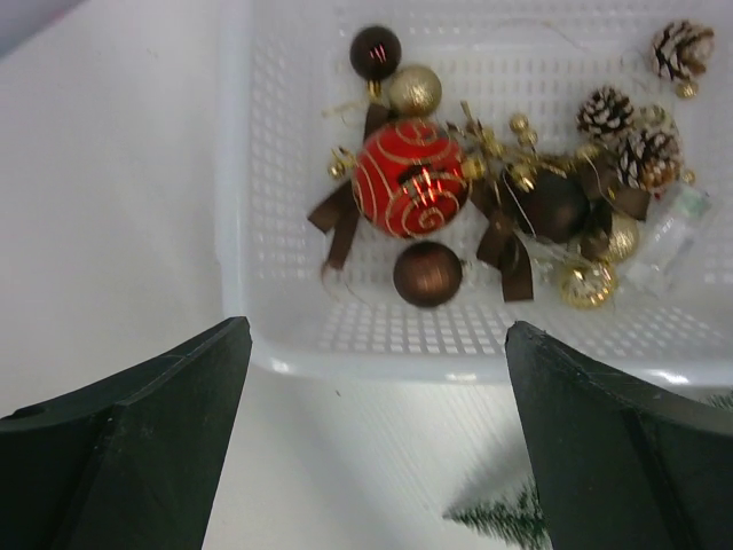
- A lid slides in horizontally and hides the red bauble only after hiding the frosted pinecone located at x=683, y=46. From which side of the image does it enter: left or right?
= right
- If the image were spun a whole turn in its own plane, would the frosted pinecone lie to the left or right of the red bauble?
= right
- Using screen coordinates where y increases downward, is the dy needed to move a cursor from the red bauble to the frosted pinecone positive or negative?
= negative
